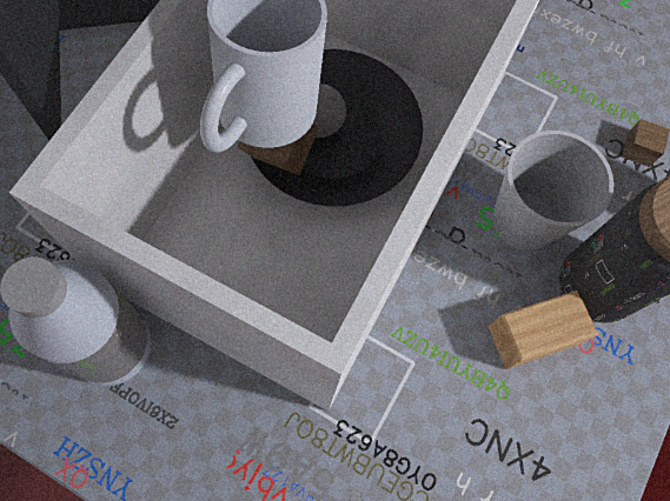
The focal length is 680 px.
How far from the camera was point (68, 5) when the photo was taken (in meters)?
0.587

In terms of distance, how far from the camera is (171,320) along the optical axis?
49.0 cm

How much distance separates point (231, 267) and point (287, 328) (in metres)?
0.193

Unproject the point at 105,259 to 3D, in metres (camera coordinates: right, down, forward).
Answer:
(-0.133, 0.005, 0.391)

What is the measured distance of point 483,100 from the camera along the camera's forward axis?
38.8cm

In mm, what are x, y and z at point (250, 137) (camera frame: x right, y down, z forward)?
(-54, -73, 428)

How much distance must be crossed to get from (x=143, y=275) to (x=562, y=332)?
0.290 metres

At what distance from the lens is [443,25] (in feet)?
1.697

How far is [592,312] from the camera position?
50.5cm

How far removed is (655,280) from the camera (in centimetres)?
42.2

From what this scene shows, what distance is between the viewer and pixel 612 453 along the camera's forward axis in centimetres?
49.3

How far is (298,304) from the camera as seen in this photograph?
20.29 inches

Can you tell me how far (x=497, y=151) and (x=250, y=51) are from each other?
27.9 centimetres

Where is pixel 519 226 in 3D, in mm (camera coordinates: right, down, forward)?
(134, -18, 494)

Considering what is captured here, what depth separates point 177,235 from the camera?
529mm
